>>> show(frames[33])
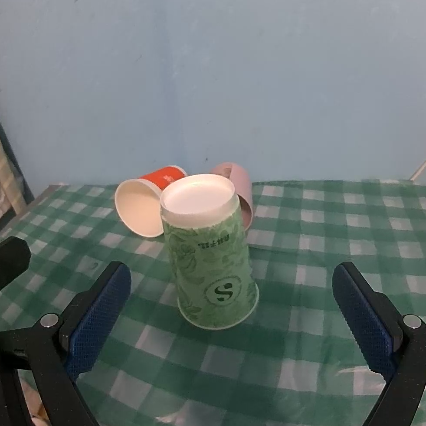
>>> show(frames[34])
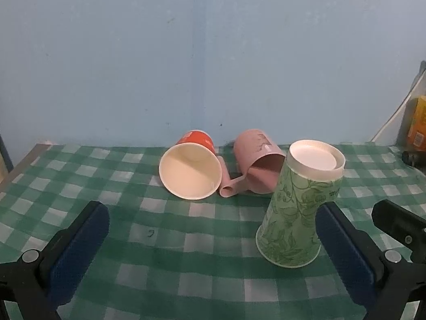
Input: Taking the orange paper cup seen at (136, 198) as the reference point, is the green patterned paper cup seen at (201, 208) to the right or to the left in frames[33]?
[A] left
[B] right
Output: B
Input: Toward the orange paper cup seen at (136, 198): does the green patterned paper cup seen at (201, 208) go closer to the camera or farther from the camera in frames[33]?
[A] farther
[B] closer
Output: A
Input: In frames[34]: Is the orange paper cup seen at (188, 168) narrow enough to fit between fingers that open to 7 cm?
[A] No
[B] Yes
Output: A
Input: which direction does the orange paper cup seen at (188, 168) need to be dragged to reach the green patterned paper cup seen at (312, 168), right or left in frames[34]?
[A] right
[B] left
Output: A
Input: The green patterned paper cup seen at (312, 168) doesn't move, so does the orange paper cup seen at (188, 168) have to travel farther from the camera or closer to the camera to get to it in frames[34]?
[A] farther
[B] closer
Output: B
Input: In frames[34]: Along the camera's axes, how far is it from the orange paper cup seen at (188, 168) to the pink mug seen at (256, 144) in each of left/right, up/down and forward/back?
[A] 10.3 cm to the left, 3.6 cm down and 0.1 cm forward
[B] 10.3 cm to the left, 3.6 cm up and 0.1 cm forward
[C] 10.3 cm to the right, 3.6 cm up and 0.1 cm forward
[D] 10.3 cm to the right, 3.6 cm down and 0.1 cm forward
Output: C
